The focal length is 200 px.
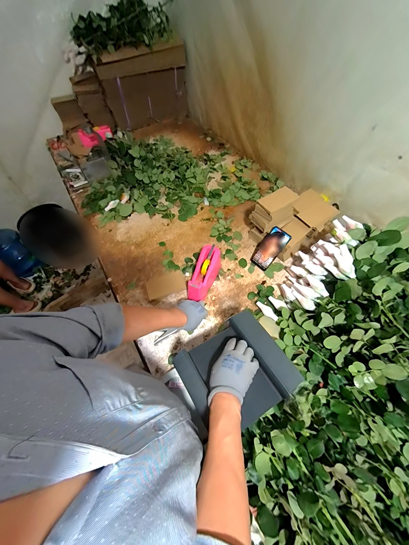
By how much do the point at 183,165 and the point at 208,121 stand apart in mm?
561

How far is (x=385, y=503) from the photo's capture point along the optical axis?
453 mm

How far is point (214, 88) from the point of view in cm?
125.8

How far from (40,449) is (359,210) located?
1.08 m

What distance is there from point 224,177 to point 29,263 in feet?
5.44

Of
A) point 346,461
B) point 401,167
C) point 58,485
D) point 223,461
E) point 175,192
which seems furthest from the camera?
point 175,192

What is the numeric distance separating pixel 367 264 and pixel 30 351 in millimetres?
795

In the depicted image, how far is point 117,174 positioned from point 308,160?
942 mm

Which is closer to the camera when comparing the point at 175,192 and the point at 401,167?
the point at 401,167

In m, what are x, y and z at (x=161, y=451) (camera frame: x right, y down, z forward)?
(-0.057, 0.237, 0.265)

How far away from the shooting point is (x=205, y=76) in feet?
4.08

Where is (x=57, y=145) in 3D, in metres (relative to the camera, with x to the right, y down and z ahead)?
(-0.890, -0.771, 1.215)

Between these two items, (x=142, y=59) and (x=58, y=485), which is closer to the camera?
(x=58, y=485)

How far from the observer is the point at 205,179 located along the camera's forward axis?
1109mm

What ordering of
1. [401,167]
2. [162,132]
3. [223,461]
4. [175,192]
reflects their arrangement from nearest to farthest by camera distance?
[223,461]
[401,167]
[175,192]
[162,132]

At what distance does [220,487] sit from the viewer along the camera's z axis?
0.30m

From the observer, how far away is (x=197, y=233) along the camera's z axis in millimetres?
910

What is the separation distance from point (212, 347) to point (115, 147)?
45.41 inches

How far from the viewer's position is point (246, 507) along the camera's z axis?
0.29 meters

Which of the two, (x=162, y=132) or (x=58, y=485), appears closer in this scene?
(x=58, y=485)

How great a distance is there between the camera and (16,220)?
149.7 cm

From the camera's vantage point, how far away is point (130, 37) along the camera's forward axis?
106.6 centimetres

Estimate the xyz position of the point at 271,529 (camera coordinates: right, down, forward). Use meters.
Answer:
(0.124, 0.477, 0.371)
